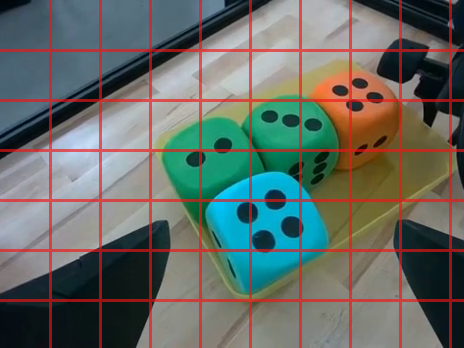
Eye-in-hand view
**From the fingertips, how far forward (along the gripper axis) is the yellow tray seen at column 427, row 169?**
0.252m

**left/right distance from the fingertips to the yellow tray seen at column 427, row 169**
right 0.191m

